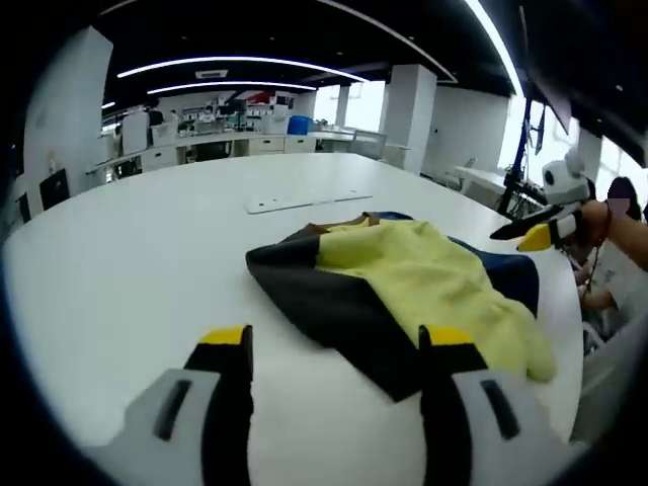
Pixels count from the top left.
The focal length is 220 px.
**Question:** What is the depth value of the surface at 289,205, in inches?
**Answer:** 16.1 in

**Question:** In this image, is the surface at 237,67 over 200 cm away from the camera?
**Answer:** Yes

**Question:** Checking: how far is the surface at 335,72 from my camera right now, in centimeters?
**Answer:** 438.6 cm

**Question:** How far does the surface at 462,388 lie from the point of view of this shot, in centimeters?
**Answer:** 5.2 cm

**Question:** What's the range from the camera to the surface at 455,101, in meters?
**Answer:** 3.605 m

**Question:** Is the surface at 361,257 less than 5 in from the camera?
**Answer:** No

